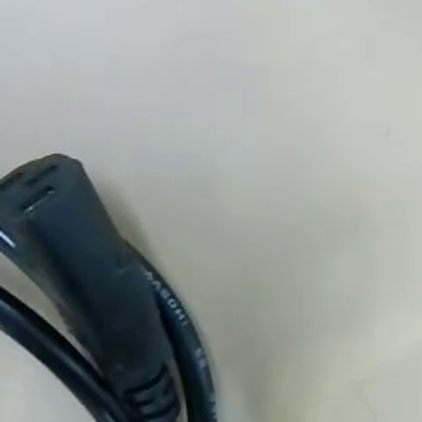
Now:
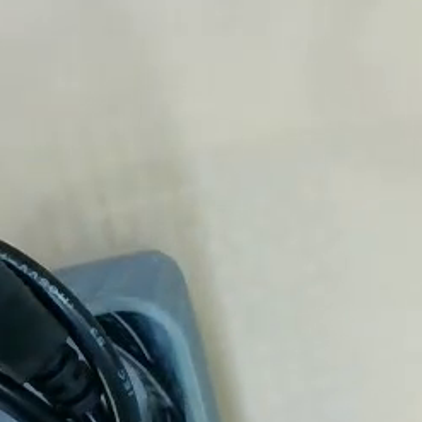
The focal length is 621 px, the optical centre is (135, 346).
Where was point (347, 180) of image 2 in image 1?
out of view
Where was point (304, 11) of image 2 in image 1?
out of view
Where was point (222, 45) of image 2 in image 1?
out of view
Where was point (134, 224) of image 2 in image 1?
out of view
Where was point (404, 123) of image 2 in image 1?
out of view
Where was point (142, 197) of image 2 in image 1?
out of view
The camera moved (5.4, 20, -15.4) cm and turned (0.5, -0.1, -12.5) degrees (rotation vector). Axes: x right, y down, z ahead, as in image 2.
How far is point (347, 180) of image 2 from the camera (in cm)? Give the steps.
Same point in image 1: out of view, so can't triangulate
Estimated depth: about 32.0 cm
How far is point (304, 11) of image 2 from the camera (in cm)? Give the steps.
Same point in image 1: out of view, so can't triangulate
Estimated depth: about 28.7 cm
